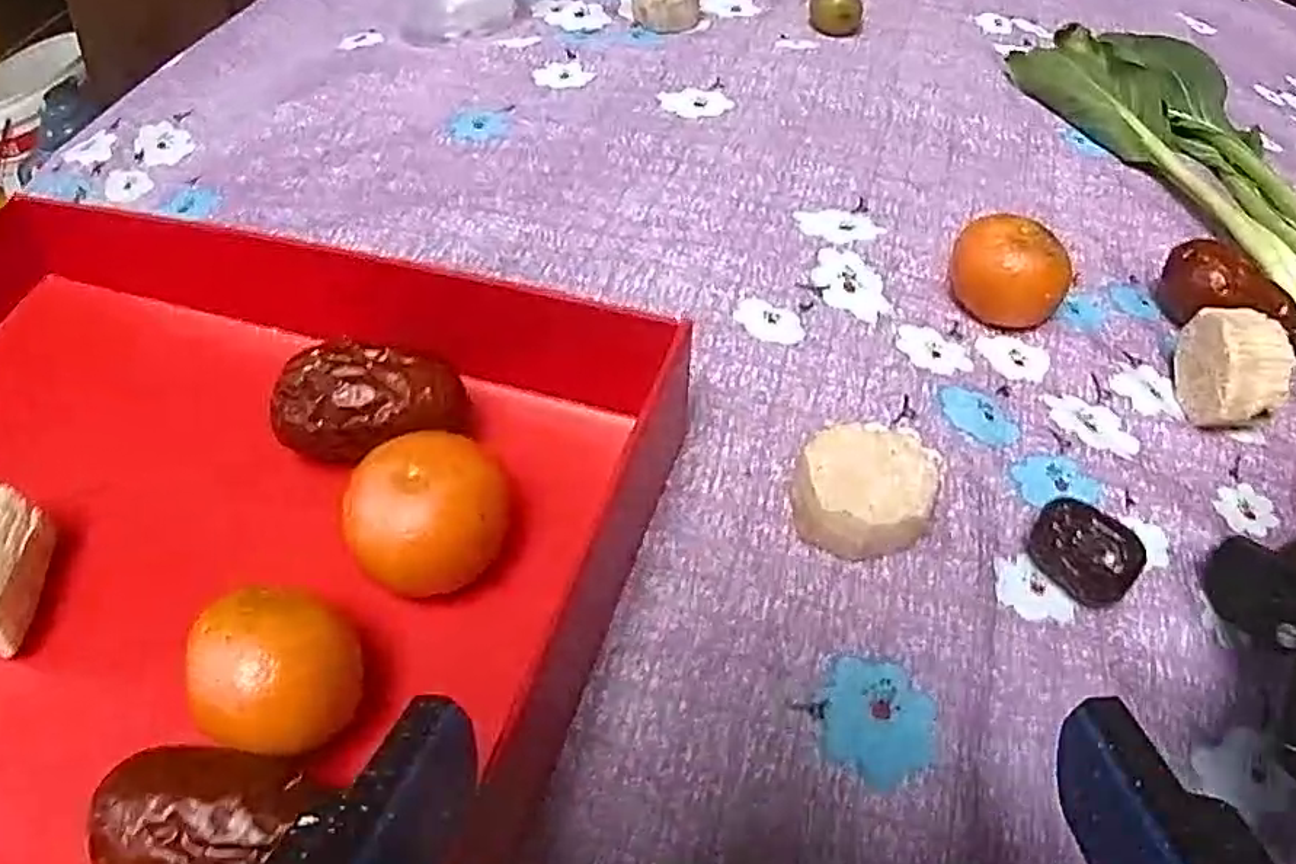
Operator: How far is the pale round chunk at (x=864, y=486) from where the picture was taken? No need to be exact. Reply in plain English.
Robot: Maybe 185mm.
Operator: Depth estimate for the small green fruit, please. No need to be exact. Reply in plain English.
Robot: That's 353mm.
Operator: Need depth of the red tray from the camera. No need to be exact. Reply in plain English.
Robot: 202mm.
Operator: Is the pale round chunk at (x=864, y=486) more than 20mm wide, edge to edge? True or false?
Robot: true
